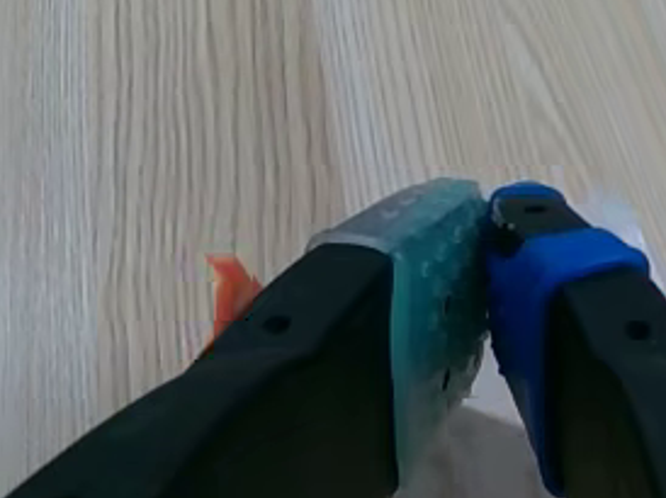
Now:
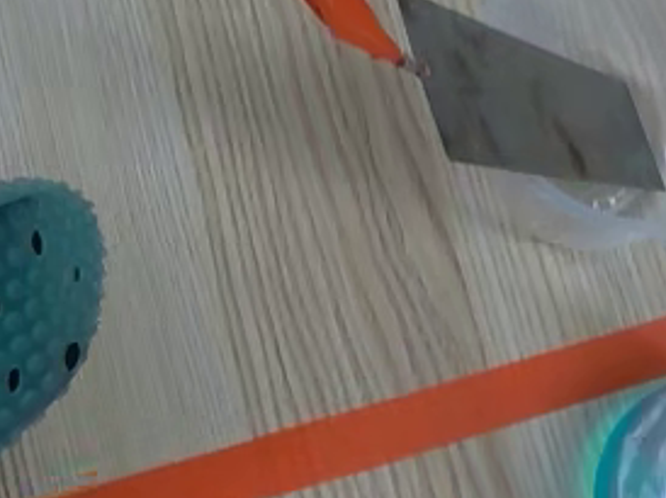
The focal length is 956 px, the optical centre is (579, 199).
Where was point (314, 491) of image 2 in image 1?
out of view
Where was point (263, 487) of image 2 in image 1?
out of view
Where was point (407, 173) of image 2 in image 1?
out of view
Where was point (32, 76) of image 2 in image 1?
out of view
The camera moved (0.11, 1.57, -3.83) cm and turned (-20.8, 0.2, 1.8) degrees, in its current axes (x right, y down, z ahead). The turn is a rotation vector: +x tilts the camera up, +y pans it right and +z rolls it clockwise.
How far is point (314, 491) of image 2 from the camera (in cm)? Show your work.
Match in image 1: out of view, so can't triangulate
Depth by eye ~ 30.8 cm
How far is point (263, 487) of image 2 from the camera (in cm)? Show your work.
Match in image 1: out of view, so can't triangulate
Depth by eye ~ 30.5 cm
